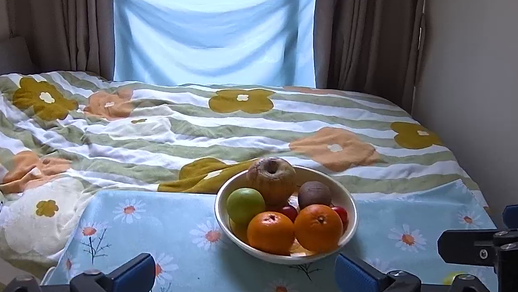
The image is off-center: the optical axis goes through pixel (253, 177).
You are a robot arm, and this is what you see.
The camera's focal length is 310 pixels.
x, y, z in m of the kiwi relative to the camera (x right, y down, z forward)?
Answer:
0.099, 0.008, 0.440
